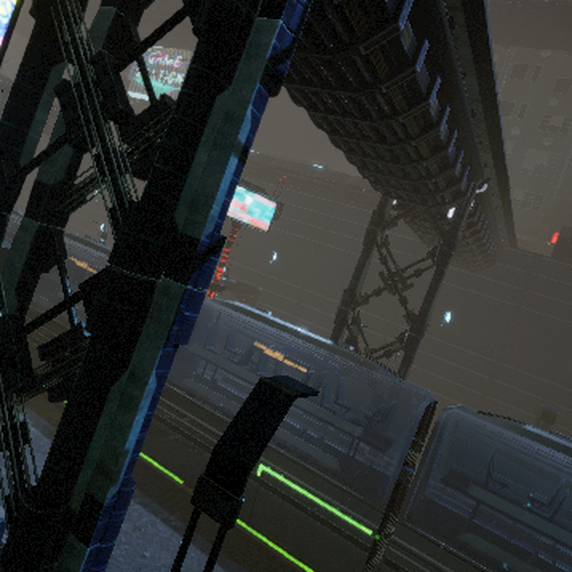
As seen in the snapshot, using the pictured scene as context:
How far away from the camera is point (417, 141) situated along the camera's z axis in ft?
37.8

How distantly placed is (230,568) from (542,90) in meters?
39.1

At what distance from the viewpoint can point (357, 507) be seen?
12.7 meters

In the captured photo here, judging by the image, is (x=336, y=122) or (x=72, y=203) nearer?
(x=72, y=203)

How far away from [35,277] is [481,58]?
9.59m

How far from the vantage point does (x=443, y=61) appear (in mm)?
9943

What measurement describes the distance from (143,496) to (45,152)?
12.4m

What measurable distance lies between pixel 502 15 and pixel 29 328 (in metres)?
35.8

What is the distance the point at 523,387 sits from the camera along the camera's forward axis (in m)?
27.6

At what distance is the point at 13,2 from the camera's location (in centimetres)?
550

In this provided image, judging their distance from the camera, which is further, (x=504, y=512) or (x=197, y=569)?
(x=197, y=569)

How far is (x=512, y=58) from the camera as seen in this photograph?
39.0 m

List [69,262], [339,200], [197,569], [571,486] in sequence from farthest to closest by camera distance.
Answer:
[339,200] → [571,486] → [69,262] → [197,569]

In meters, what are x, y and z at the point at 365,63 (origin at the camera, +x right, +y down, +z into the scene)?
(1.32, -3.78, 8.58)

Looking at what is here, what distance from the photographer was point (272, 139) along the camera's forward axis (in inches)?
1901

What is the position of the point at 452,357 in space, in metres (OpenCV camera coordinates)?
(9.12, 3.83, 29.13)

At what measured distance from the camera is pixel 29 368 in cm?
526

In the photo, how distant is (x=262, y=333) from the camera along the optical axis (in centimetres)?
3440

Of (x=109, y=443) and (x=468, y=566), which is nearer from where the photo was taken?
(x=109, y=443)

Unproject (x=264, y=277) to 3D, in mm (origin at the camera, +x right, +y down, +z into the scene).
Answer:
(-1545, -685, 34637)

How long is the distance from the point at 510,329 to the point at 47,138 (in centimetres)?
4195

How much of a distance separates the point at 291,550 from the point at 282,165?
27154mm

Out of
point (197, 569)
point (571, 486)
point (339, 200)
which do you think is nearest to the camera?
point (197, 569)
